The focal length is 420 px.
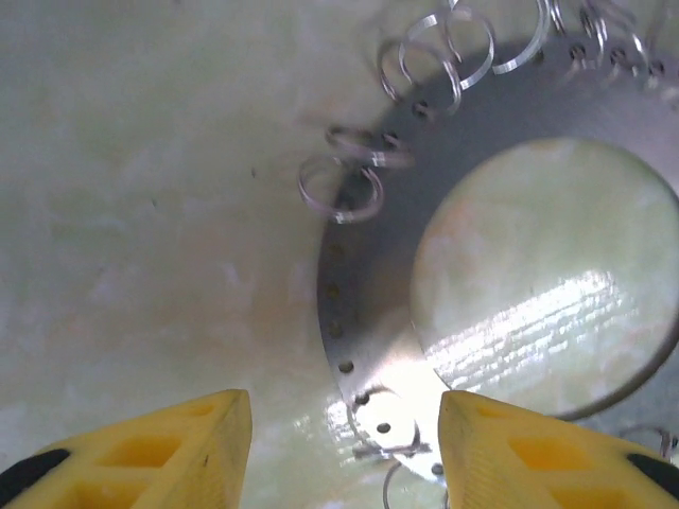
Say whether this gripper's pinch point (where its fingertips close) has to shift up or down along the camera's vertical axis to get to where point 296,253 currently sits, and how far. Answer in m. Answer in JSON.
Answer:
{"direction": "up", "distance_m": 0.030}

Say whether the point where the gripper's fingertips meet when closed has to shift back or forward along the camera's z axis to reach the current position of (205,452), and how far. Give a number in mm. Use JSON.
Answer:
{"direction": "back", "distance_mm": 28}

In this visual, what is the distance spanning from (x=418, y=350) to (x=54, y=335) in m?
0.11

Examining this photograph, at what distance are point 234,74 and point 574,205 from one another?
10.2cm

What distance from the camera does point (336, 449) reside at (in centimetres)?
12.9

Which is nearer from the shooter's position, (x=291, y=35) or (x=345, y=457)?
(x=291, y=35)

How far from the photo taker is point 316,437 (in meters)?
0.13

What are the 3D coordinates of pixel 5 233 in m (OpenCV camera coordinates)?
(-0.091, -0.006, 0.113)

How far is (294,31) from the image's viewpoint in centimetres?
10.9

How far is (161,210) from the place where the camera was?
0.11 metres

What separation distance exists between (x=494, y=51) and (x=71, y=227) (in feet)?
0.41

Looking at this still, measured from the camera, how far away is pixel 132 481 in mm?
59

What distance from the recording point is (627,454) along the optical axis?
6.4 centimetres

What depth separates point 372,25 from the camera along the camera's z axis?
0.11 meters

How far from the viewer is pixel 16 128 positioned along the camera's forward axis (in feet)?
0.36

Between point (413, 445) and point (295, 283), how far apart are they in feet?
0.21

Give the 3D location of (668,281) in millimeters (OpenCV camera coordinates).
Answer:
(100, 8, 126)

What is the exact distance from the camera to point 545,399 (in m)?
0.13

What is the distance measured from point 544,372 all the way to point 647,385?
3.5cm

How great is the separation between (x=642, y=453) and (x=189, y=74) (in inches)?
4.93

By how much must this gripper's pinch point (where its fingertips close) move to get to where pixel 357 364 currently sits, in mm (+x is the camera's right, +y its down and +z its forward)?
(4, 3, 29)

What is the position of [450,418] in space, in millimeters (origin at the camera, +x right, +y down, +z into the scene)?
(23, 34, 86)

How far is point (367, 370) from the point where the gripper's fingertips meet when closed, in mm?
31
